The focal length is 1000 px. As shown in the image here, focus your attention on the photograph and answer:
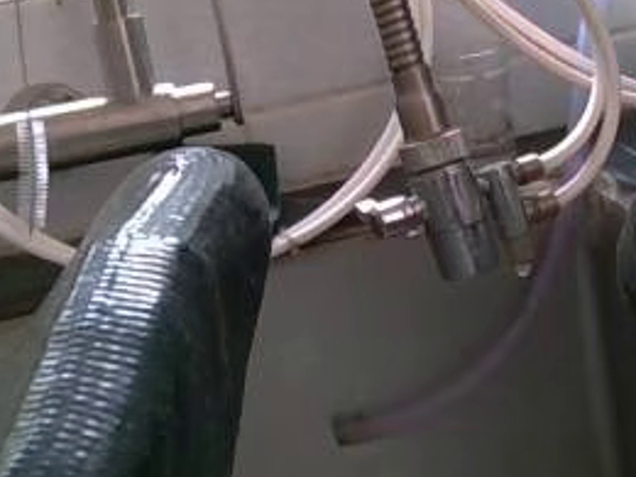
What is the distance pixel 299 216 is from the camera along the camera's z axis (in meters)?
0.474

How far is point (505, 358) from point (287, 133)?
0.520ft

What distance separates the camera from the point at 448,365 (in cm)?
49.2

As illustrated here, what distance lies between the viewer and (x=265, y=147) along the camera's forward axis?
1.653 ft

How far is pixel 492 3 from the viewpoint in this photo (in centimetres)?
43.2

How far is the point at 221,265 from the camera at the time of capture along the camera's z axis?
0.086m

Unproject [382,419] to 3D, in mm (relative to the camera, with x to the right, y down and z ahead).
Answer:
(33, 88, 496)

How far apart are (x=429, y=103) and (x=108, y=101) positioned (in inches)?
6.90

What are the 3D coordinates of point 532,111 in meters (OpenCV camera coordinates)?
(0.109, -0.065, 0.489)

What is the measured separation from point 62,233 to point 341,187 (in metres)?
0.137

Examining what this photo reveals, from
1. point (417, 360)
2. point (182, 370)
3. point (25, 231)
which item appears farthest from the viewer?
point (417, 360)

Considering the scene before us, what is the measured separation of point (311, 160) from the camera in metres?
0.512

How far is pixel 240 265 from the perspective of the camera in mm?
95

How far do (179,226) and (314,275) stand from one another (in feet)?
1.268

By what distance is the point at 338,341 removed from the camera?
1.573ft

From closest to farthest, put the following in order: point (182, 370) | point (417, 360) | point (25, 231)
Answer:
point (182, 370) < point (25, 231) < point (417, 360)

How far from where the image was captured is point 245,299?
97 millimetres

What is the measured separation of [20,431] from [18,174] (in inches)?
16.04

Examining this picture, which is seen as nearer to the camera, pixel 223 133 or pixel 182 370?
pixel 182 370

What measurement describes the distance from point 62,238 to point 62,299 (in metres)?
0.421

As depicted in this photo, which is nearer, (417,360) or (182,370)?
(182,370)

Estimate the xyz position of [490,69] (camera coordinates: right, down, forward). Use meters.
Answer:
(0.085, -0.083, 0.472)
